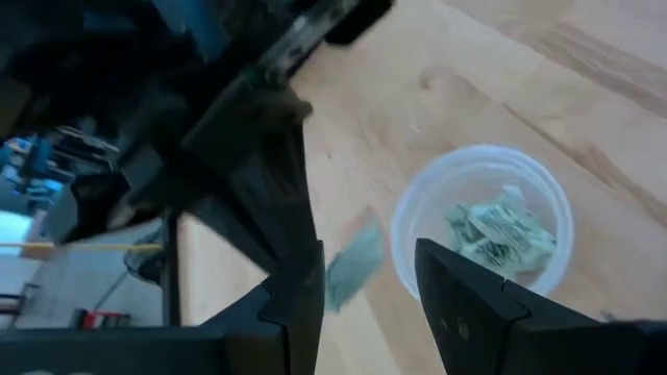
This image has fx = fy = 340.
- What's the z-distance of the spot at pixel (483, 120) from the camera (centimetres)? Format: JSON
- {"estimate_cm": 27.9}
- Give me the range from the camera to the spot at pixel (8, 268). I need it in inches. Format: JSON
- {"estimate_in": 161.6}
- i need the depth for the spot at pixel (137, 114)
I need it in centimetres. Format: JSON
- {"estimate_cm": 12.6}
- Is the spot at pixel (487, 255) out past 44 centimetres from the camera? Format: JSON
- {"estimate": false}
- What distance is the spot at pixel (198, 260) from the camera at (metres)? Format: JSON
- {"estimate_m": 0.531}
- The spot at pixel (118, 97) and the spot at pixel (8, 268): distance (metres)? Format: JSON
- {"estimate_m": 5.683}
